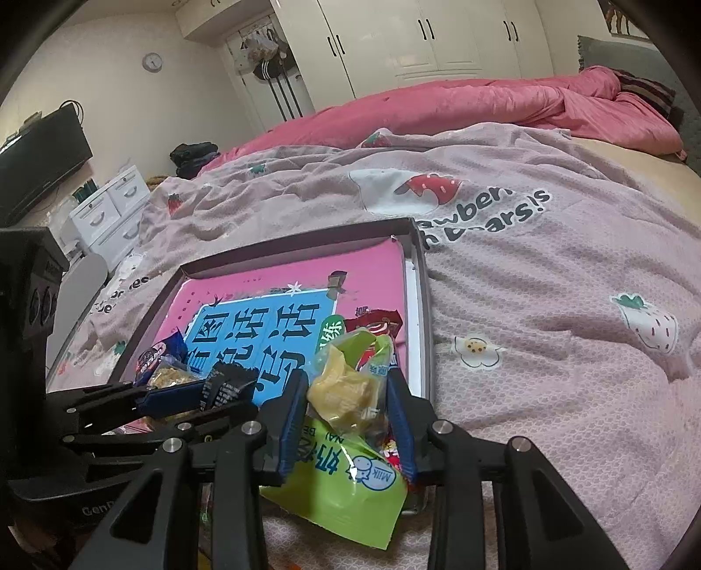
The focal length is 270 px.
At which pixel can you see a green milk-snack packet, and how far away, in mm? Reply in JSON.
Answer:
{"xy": [342, 478], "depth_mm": 88}

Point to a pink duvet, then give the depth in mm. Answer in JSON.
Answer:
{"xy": [482, 101], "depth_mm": 454}

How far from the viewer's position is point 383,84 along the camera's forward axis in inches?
68.48

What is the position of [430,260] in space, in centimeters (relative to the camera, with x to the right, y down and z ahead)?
(7.2, -4.0, 22.3)

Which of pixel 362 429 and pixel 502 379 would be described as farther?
pixel 502 379

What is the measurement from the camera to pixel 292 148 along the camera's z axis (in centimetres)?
51.6

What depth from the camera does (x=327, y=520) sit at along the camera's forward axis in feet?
0.246

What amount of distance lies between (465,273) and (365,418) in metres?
0.148

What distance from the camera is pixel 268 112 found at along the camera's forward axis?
2.513 m

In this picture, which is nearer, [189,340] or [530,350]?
[530,350]

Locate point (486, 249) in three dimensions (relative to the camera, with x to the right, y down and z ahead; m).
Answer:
(0.117, -0.048, 0.201)

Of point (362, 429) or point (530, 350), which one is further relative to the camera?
point (530, 350)

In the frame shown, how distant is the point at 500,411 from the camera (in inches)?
4.74

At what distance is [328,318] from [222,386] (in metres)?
0.101

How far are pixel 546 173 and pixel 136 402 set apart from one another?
46.5cm

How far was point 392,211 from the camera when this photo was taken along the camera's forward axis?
29.4cm

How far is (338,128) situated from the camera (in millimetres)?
524

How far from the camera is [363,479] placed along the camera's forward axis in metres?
0.086

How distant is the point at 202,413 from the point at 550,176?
415 mm

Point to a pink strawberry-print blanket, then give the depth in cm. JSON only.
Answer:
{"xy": [547, 285], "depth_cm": 15.5}
